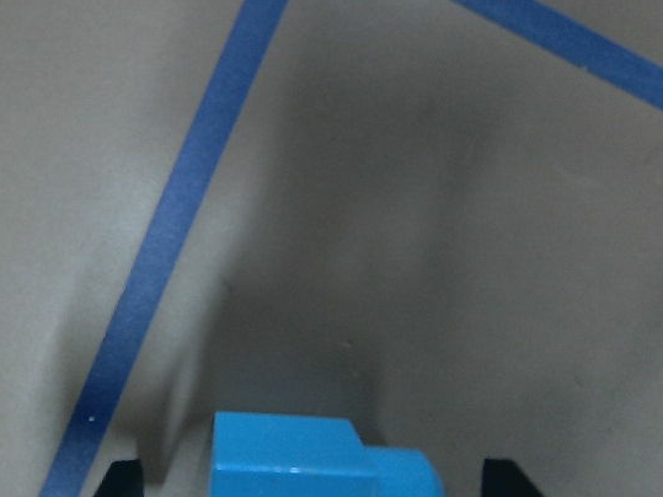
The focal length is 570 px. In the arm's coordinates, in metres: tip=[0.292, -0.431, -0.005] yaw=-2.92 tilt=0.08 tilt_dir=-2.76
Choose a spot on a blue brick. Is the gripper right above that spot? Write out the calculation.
Blue brick: pixel (300, 490)
Where the gripper would land: (316, 470)
Offset right in the picture: about -0.008 m
Offset up in the picture: about 0.010 m (measured in the arm's xy plane; from this camera angle, the point appears below the landing spot)
Picture right, in the arm's axes = (cos(yaw), sin(yaw)) = (cos(-2.92), sin(-2.92)) = (-0.976, -0.220)
Picture up, in the arm's axes = (-sin(yaw), cos(yaw)) = (0.220, -0.976)
Move = offset right * picture right + offset up * picture up = -0.008 * (-0.976, -0.220) + 0.010 * (0.220, -0.976) = (0.010, -0.008) m
Target = tip + move = (0.292, -0.431) + (0.010, -0.008) = (0.302, -0.439) m
Distance to move = sqrt(0.010^2 + (-0.008)^2) = 0.013 m
Lined up (within 0.02 m)? 0.013 < 0.02, so yes
